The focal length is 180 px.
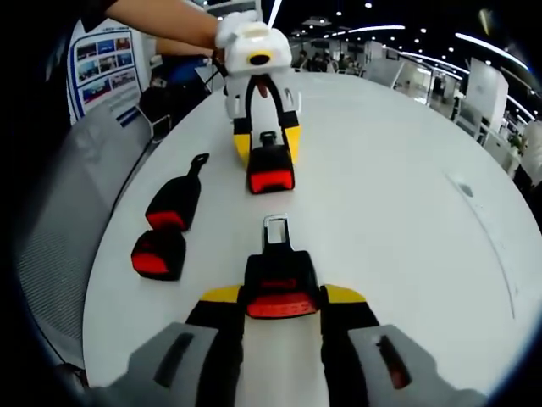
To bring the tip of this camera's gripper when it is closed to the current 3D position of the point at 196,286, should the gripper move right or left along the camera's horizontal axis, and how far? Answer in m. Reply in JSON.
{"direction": "left", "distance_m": 0.074}

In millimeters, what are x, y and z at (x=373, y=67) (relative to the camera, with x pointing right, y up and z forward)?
(856, 1260, 1066)

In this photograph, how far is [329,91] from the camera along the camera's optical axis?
0.58 metres

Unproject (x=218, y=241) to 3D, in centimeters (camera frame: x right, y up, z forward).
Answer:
(-5.7, -3.3, 16.2)

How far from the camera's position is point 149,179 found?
253 mm

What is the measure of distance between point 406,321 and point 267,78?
0.990ft

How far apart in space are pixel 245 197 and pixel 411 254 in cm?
18.7

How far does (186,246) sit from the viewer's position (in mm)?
160

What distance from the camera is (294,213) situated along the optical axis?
179mm

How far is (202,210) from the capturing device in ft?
0.62

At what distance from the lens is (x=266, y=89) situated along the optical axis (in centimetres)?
23.1

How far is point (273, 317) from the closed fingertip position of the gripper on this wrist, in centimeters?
2.8

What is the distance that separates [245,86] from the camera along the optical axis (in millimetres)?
188

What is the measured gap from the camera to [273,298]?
0.10 metres

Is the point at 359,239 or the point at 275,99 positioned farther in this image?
the point at 275,99

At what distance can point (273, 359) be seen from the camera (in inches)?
3.58

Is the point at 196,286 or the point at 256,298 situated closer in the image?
the point at 256,298

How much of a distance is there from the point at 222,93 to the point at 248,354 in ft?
3.06

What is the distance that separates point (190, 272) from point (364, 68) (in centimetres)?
626.7

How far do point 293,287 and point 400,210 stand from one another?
0.15 metres

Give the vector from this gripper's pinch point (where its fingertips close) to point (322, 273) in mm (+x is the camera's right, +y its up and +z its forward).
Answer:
(32, 8, 9)

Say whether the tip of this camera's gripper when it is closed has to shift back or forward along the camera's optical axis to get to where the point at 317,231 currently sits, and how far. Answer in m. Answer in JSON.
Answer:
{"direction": "forward", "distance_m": 0.037}

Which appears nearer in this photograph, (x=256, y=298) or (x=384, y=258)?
(x=256, y=298)

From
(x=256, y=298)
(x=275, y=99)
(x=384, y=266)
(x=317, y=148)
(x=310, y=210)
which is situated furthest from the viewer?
(x=317, y=148)

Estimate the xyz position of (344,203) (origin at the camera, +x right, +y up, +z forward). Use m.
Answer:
(0.071, 0.003, 0.183)

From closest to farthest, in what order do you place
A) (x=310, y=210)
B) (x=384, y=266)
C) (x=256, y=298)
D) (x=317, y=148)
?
(x=256, y=298) < (x=384, y=266) < (x=310, y=210) < (x=317, y=148)

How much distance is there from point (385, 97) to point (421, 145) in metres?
0.51
